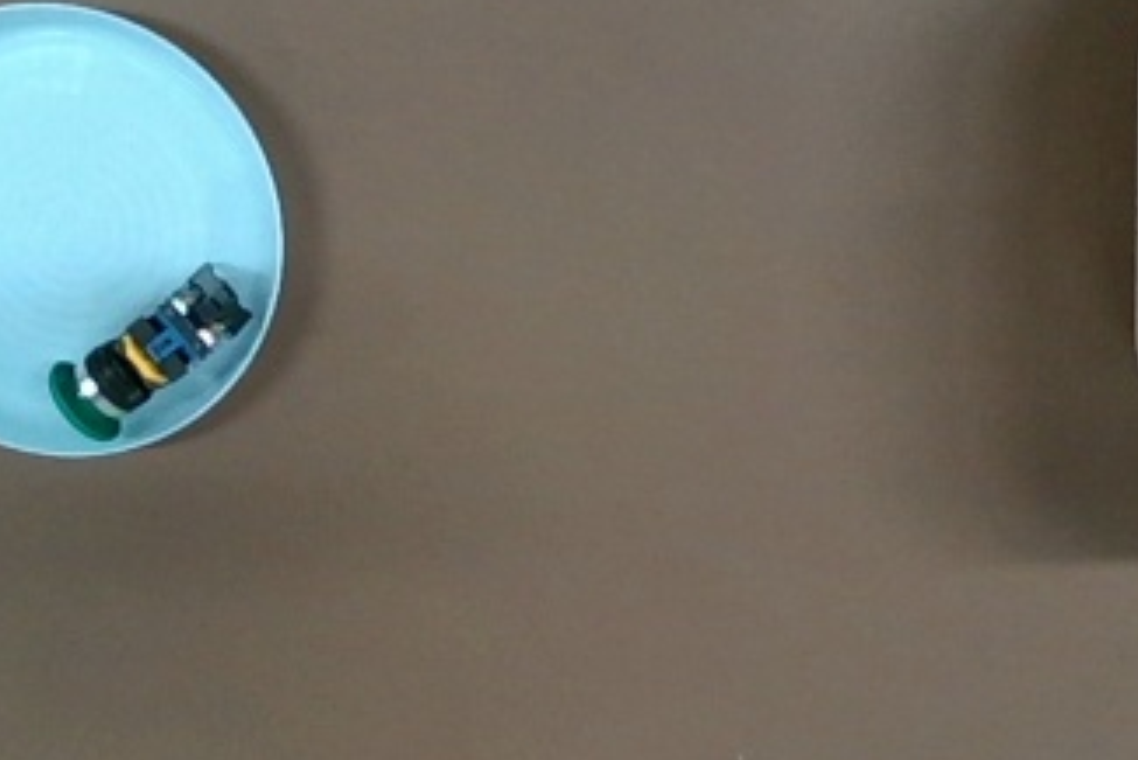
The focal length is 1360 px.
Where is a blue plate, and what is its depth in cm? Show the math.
Pixel: (47, 166)
Edge pixels: (56, 5), (56, 453)
Span in the image = 453 - 5 = 448 px
Real span: about 18.4 cm
Distance from the camera = focal length * real span / span in the image = 1360 * 18.4 / 448 = 55.9 cm
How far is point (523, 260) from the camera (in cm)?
55.9
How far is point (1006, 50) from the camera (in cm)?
53.5
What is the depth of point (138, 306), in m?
0.569
